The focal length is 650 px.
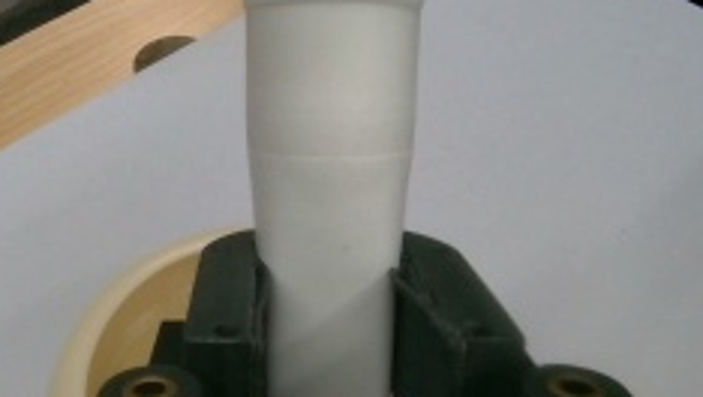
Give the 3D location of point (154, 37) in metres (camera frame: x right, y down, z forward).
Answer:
(-0.122, -0.100, 0.398)

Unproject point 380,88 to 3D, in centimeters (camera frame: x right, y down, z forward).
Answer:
(0.3, -1.4, 8.5)

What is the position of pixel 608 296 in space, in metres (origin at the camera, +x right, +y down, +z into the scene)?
(0.109, 0.043, 0.295)

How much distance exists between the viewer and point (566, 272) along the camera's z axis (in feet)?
0.99

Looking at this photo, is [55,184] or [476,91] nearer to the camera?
[55,184]

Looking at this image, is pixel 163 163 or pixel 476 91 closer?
pixel 163 163

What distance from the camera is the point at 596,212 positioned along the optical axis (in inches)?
12.79

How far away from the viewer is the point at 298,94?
8.3cm

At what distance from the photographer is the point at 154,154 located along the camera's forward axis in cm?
31.5

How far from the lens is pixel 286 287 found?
0.09m

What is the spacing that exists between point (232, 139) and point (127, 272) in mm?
172

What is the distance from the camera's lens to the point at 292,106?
8.3 cm

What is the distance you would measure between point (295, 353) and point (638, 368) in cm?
22.8

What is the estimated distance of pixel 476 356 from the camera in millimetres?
74

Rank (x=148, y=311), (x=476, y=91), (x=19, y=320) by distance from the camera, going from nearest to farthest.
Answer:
(x=148, y=311) → (x=19, y=320) → (x=476, y=91)

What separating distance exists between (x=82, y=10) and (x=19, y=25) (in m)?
1.06

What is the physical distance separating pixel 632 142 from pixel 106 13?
0.32m

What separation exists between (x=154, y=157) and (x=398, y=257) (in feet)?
0.81

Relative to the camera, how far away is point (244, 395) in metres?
0.07

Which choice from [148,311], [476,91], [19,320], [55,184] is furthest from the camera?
[476,91]

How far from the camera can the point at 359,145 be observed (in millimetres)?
84

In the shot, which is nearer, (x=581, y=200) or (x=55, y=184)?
(x=55, y=184)

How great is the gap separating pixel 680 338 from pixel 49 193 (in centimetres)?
28.4
